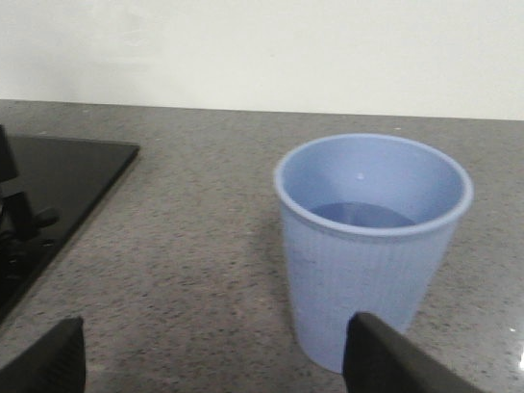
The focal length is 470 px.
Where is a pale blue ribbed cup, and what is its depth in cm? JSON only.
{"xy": [390, 196], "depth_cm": 24.7}
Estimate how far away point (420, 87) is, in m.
0.480
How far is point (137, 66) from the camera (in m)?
0.539
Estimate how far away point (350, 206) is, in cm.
26.0
